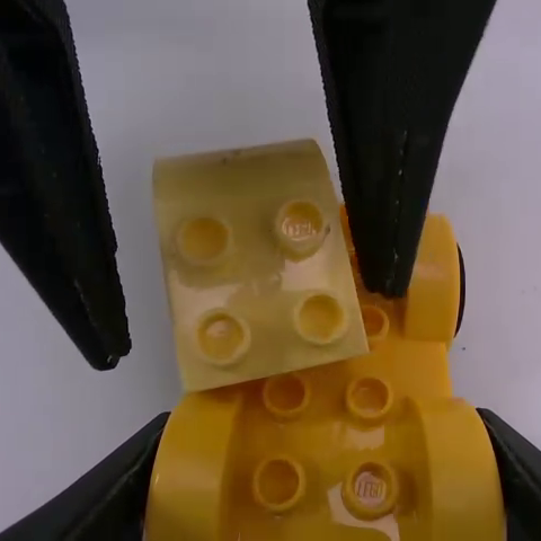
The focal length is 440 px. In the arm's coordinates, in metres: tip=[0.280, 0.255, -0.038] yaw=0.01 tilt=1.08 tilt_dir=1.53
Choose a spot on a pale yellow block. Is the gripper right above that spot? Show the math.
Pale yellow block: at (248, 295)
Where the gripper would land: (325, 437)
Error right in the picture ≈ -0.016 m
Error up in the picture ≈ 0.015 m
Picture right, in the arm's axes = (cos(yaw), sin(yaw)) = (cos(0.01), sin(0.01)) = (1.000, 0.010)
Picture up, in the arm's axes = (-sin(yaw), cos(yaw)) = (-0.010, 1.000)
Move = error right * picture right + error up * picture up = -0.016 * (1.000, 0.010) + 0.015 * (-0.010, 1.000) = (-0.016, 0.015) m
Target = tip + move = (0.280, 0.255) + (-0.016, 0.015) = (0.264, 0.270) m
Length of the move = sqrt((-0.016)^2 + 0.015^2) = 0.022 m
Lined up (within 0.02 m)? 0.022 >= 0.02, so no
